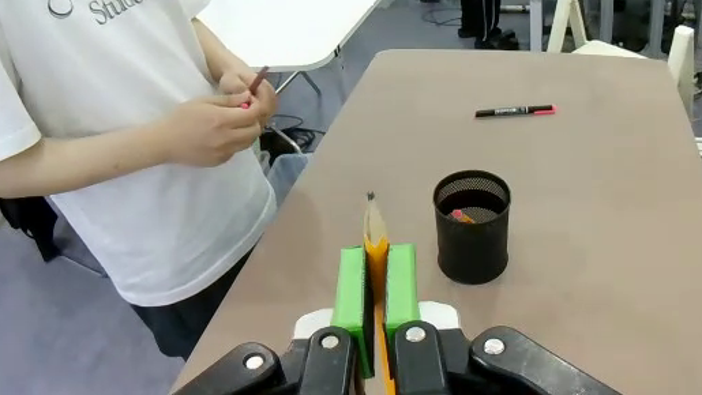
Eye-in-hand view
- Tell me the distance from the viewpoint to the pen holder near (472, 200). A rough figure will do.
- 55 cm
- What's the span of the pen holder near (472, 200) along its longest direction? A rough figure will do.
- 13 cm
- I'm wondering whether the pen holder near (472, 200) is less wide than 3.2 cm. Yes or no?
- no
